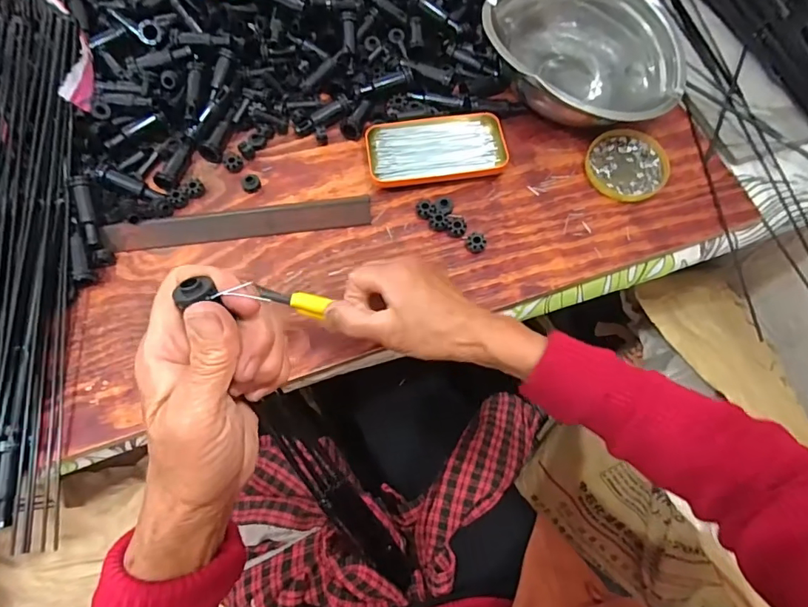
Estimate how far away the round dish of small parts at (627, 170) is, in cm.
52.0
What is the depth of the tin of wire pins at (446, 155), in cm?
51.7
